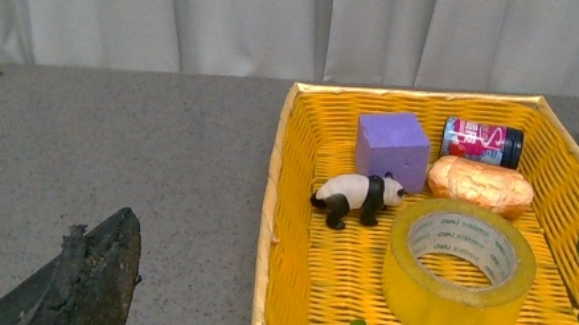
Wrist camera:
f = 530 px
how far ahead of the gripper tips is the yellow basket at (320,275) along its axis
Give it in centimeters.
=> 24
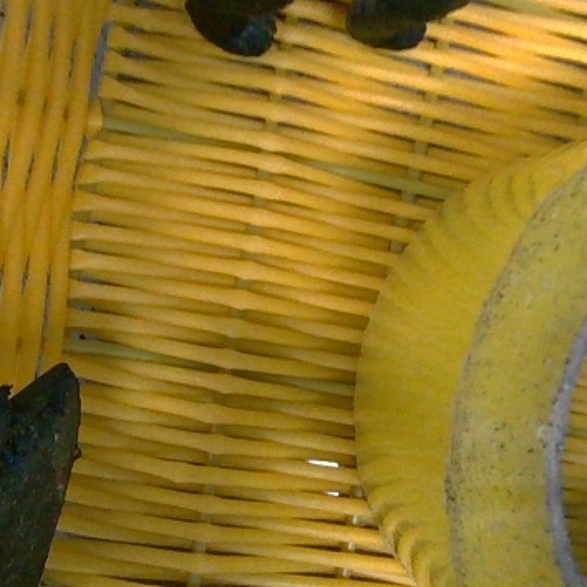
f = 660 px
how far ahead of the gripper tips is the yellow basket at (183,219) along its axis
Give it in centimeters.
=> 4
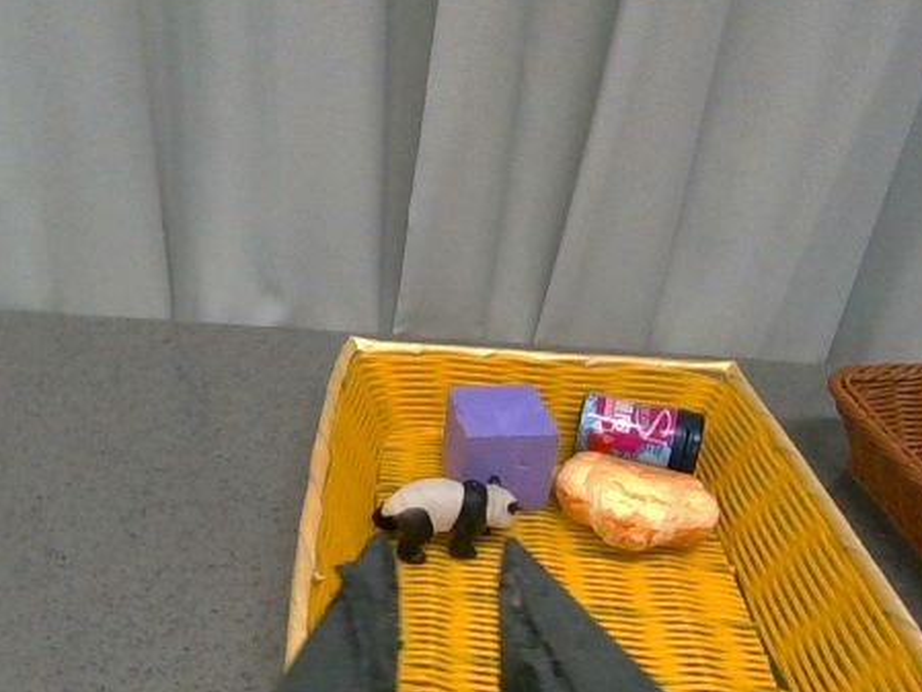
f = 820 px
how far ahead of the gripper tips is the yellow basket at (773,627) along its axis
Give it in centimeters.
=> 25
